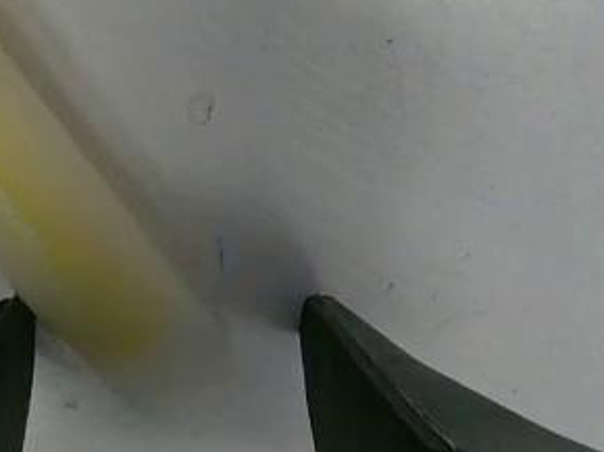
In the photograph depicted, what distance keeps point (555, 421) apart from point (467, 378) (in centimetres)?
2.2

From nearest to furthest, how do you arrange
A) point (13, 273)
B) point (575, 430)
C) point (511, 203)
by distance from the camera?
point (13, 273) → point (511, 203) → point (575, 430)

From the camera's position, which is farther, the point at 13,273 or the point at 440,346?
the point at 440,346

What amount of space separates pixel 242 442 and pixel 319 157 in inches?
2.50

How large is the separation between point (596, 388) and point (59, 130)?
0.116 meters

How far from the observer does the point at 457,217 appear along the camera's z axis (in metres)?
0.150

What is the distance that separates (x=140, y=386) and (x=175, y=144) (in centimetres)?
4.8

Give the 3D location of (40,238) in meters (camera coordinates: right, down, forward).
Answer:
(-0.041, 0.002, 0.125)

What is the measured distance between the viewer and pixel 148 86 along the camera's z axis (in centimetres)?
13.0

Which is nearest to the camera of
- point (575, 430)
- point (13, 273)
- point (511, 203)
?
point (13, 273)

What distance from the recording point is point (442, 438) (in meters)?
0.085

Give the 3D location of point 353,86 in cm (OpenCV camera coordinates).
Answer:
(0.8, -2.3, 13.5)

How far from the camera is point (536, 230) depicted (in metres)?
0.153

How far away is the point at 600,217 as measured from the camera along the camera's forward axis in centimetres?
15.3

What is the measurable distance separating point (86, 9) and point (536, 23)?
71mm

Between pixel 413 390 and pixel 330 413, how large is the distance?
0.026 m

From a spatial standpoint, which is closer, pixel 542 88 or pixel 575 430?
pixel 542 88

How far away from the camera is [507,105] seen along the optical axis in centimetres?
14.0

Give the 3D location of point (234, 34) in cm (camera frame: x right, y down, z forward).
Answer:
(-1.1, -3.0, 12.8)

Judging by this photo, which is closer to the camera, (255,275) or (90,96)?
(90,96)

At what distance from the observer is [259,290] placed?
0.151 meters

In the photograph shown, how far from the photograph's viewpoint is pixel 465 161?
144 mm

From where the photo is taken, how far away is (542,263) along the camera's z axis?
15.7 cm
